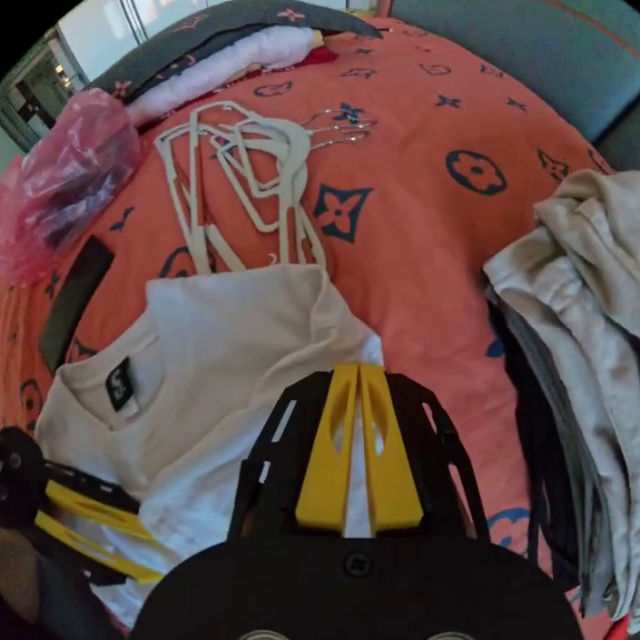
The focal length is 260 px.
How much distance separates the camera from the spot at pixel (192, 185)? 0.279 m
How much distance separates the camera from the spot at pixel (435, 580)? 0.029 m
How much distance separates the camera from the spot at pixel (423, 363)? 0.188 m
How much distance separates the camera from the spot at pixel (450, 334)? 0.192 m
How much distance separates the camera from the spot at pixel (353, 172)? 0.252 m
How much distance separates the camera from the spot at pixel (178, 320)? 0.198 m
